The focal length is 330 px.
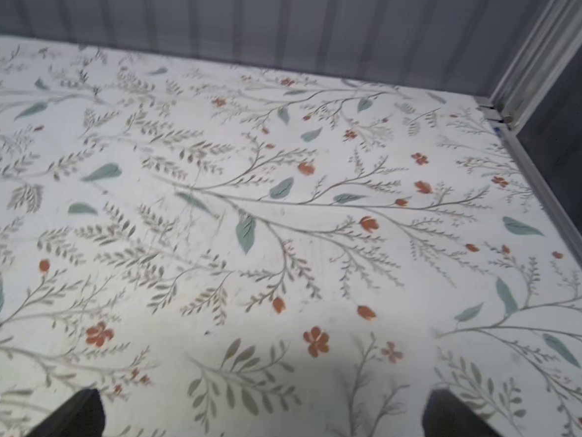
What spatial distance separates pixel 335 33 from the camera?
0.425 metres

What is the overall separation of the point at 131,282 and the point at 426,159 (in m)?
0.285

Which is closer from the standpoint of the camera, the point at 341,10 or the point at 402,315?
the point at 402,315

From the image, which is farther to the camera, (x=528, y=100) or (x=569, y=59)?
(x=528, y=100)

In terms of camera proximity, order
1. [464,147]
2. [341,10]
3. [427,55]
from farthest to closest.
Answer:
1. [427,55]
2. [341,10]
3. [464,147]

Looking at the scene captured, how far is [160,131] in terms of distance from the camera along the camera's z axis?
30.8 centimetres

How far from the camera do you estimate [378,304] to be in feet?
0.745

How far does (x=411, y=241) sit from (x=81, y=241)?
0.796 feet

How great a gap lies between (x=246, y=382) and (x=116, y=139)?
0.231 m

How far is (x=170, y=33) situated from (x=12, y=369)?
39.8cm

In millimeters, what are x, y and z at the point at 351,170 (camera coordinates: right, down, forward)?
(54, -41, 312)

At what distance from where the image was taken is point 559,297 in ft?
0.835

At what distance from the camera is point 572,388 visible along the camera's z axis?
0.212 meters

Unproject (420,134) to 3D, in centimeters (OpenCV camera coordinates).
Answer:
(13.5, -8.3, 36.5)

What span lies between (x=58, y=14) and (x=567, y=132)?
63.1cm

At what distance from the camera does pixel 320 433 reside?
0.174 m

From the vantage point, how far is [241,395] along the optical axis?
0.585 ft

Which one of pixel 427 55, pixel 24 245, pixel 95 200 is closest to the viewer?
pixel 24 245

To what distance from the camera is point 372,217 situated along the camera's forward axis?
0.278 meters

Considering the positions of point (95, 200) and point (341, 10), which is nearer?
point (95, 200)

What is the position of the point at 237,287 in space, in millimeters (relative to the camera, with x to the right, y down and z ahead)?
(-37, 43, 219)

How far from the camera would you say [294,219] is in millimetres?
264

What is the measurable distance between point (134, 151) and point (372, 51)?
0.324 m
